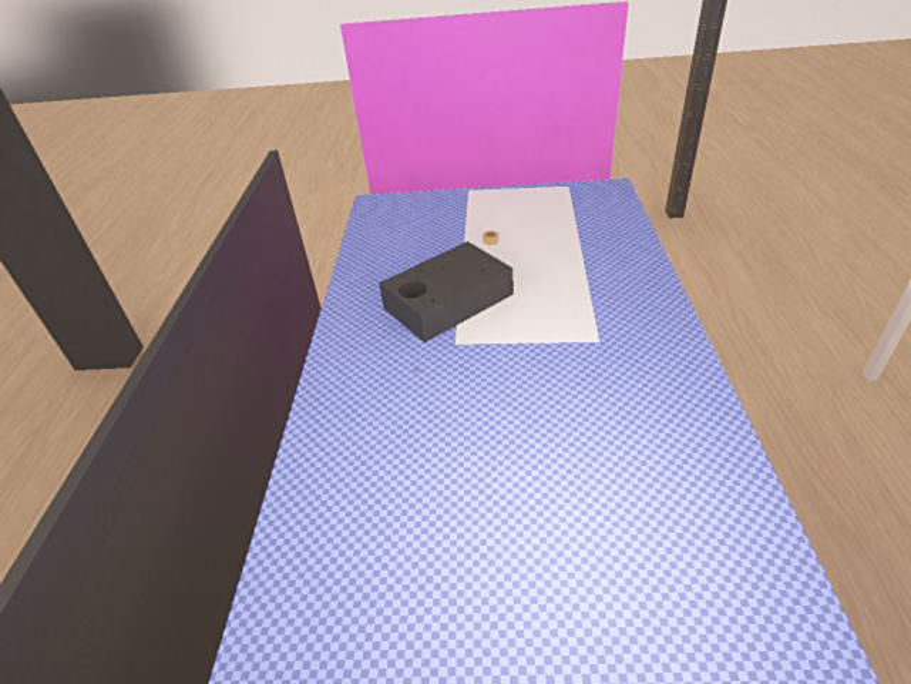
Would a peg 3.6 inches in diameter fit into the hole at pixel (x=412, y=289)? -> No.
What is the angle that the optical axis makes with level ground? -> Around 40 deg.
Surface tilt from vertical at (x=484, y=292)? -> Around 1 deg.
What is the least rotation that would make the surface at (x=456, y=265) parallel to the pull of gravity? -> Around 90 deg.
